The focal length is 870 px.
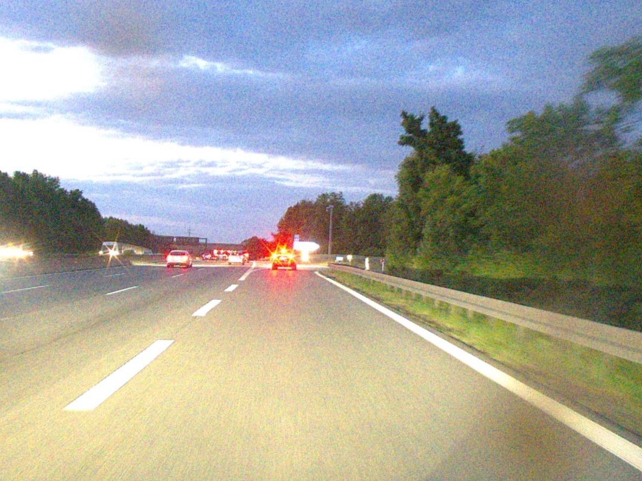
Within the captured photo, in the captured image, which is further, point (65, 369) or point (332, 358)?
point (332, 358)

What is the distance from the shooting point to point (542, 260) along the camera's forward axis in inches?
956

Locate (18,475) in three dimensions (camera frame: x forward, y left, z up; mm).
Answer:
(5763, 2028, -1503)

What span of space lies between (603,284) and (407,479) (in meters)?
14.6

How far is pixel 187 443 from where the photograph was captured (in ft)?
22.1

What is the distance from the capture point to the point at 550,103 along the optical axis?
3298cm

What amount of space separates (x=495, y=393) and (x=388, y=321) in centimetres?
929

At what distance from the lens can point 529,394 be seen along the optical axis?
9235 mm

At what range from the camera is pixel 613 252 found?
19266 mm

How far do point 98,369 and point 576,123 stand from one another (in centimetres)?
2393

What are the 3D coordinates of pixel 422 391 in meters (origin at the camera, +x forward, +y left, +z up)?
(9.40, -1.09, -1.56)

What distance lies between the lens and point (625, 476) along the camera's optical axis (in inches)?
233

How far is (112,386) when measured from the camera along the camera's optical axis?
961 centimetres

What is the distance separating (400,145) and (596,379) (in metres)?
35.2

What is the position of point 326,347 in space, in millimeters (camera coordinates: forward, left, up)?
(13779, -96, -1613)

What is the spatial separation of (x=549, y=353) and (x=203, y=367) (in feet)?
15.5

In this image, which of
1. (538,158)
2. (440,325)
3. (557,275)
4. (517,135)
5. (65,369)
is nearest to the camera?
(65,369)

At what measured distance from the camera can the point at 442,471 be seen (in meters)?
6.01

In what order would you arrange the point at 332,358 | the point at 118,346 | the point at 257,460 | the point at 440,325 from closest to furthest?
the point at 257,460, the point at 332,358, the point at 118,346, the point at 440,325

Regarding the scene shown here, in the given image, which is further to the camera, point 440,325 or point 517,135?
point 517,135

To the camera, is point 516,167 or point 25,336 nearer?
point 25,336

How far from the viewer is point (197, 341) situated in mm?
14410

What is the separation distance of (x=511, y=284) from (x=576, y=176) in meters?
9.54
